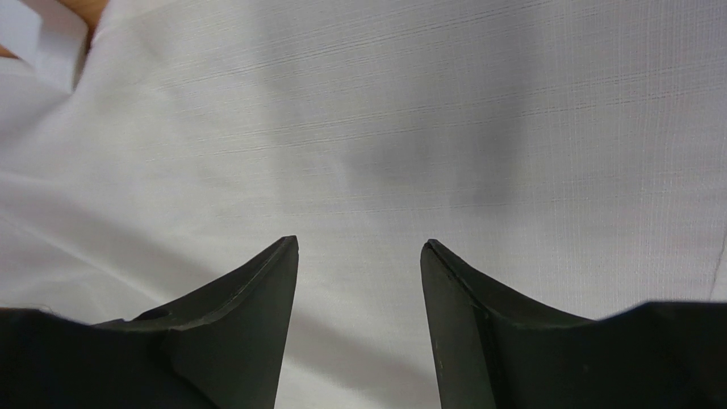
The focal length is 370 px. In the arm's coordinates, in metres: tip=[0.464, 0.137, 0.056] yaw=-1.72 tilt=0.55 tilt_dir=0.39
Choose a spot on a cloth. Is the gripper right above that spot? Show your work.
Cloth: at (501, 126)
Going straight down, the gripper lands at: (380, 209)
Gap right in the picture ≈ 0.051 m
Gap up in the picture ≈ 0.044 m
Picture right, in the arm's axes = (cos(yaw), sin(yaw)) = (cos(-1.72), sin(-1.72)) = (-0.149, -0.989)
Picture up, in the arm's axes = (-sin(yaw), cos(yaw)) = (0.989, -0.149)
Move = gap right · picture right + gap up · picture up = 0.051 · (-0.149, -0.989) + 0.044 · (0.989, -0.149) = (0.036, -0.057) m
New position = tip + move = (0.464, 0.137) + (0.036, -0.057) = (0.500, 0.080) m
Distance to move = √(0.036² + (-0.057)²) = 0.067 m
Lined up (within 0.02 m)? 0.067 ≥ 0.02, so no
